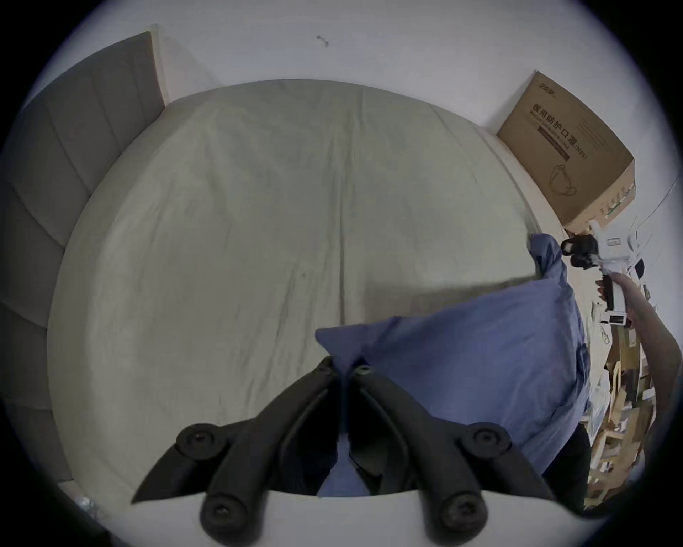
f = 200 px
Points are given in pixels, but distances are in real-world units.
- Distance (the spot at pixel (409, 255), the spot at pixel (171, 318)): 0.27 m.
- the spot at pixel (359, 121) range from camera: 0.35 m.
- depth reading for the spot at pixel (202, 374): 0.14 m.
